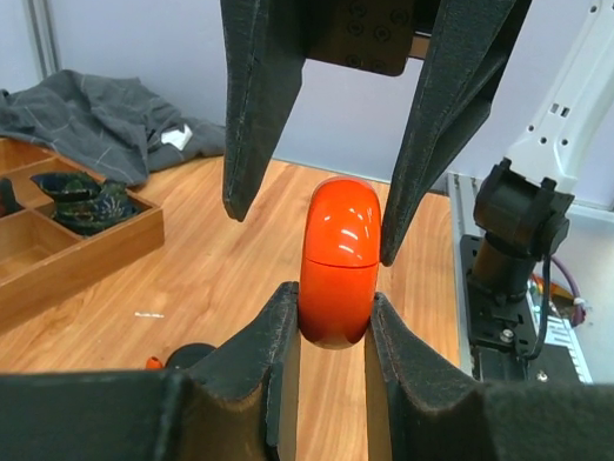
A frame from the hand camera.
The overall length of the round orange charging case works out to 0.046 m.
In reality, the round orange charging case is 0.019 m wide.
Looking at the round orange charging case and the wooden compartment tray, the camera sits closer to the round orange charging case.
